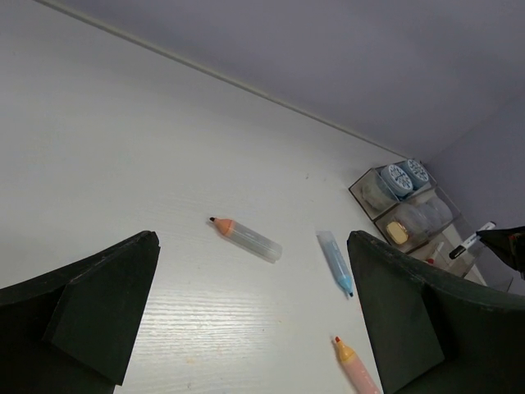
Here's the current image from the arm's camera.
the blue stick seen at (336, 264) from gripper fingertips: 34 centimetres
the pink stick seen at (357, 369) horizontal side vs hand: Right
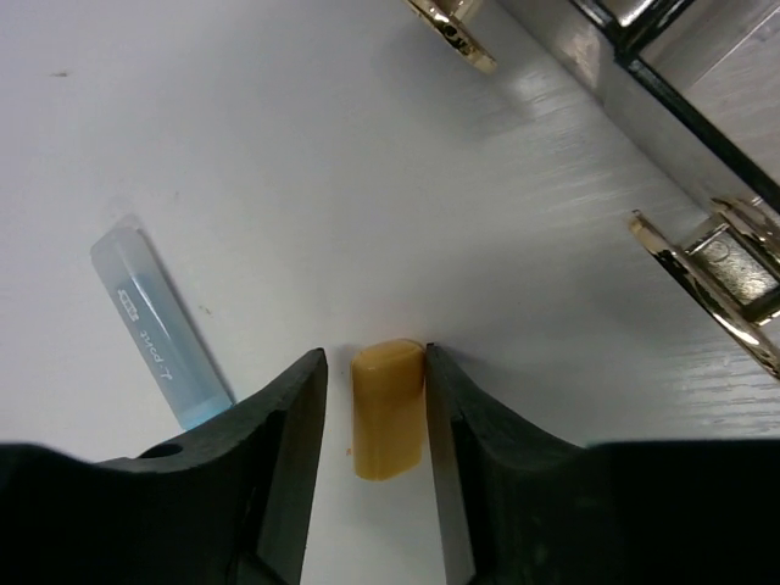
the light-blue eraser seen at (157, 323) from gripper fingertips: 9 centimetres
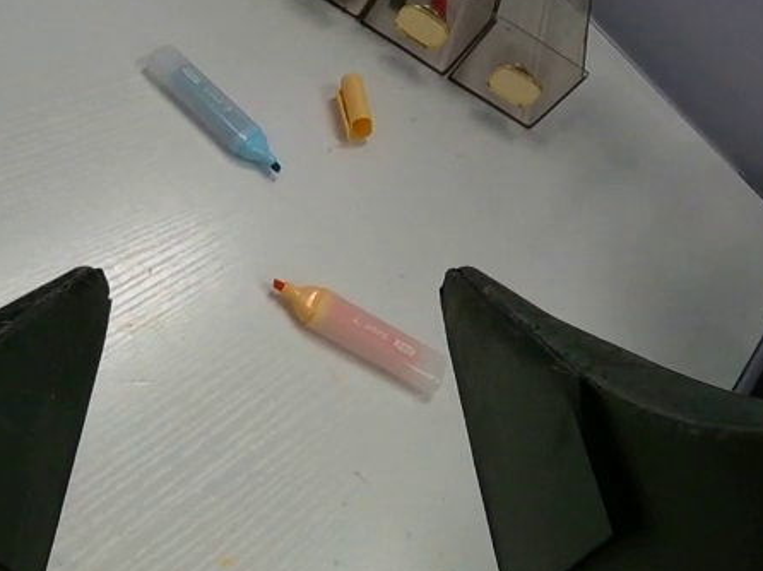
the pink marker seen at (360, 337) from gripper fingertips: 21 centimetres
